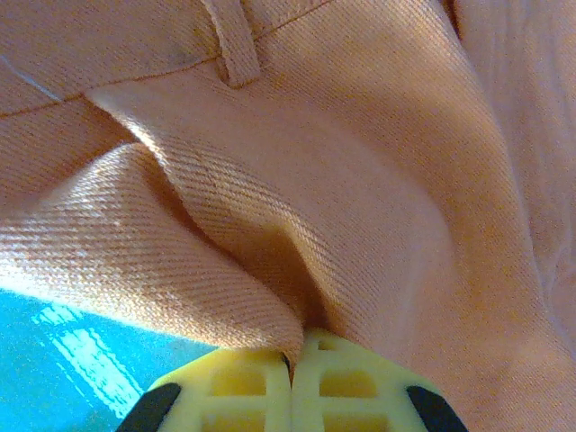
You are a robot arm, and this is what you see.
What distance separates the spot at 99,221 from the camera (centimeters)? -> Looks like 6.7 cm.
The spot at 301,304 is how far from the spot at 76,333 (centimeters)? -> Approximately 7.7 cm.
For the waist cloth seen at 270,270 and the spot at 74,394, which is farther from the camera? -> The farther one is the spot at 74,394.
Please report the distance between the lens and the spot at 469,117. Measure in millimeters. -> Roughly 129 mm from the viewpoint.
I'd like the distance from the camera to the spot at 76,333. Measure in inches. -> 4.5 in from the camera.
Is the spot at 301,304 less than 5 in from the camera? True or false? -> true
